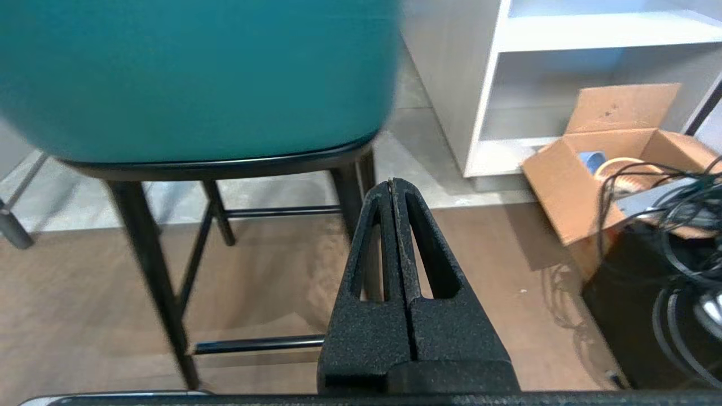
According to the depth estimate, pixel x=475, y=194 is 1117 millimeters from the camera.
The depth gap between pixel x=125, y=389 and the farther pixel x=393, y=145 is 610 millimeters.
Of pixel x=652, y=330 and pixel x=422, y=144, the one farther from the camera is pixel x=422, y=144.
